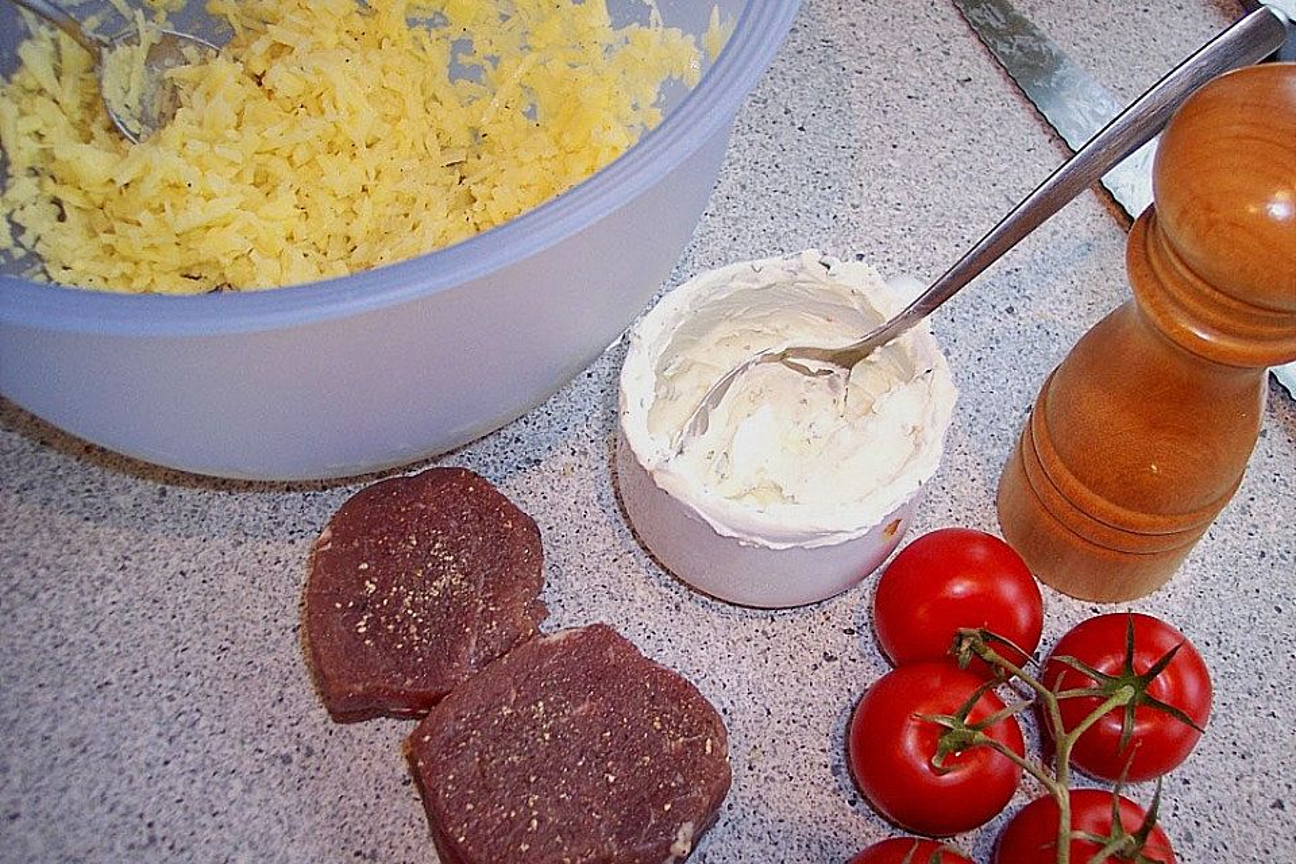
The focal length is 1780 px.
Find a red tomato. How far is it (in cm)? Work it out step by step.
Pixel: (914, 747)
Edge pixels: (875, 682), (986, 821)
Apparent span = √((986 - 875)² + (821 - 682)²) = 178 px
Physical span ≈ 4.9 cm
Distance = focal length × physical span / apparent span = 1780 × 4.9 / 178 = 49.0 cm
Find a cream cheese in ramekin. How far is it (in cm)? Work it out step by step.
Pixel: (782, 409)
Edge pixels: (625, 361), (941, 442)
Apparent span = √((941 - 625)² + (442 - 361)²) = 326 px
Physical span ≈ 9.9 cm
Distance = focal length × physical span / apparent span = 1780 × 9.9 / 326 = 54.1 cm
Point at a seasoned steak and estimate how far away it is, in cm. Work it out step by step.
Pixel: (419, 593)
Edge pixels: (321, 695), (505, 498)
Apparent span = √((505 - 321)² + (695 - 498)²) = 270 px
Physical span ≈ 8.0 cm
Distance = focal length × physical span / apparent span = 1780 × 8.0 / 270 = 52.7 cm
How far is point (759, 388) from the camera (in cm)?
55.4
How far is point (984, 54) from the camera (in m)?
0.68
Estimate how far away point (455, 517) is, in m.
0.54
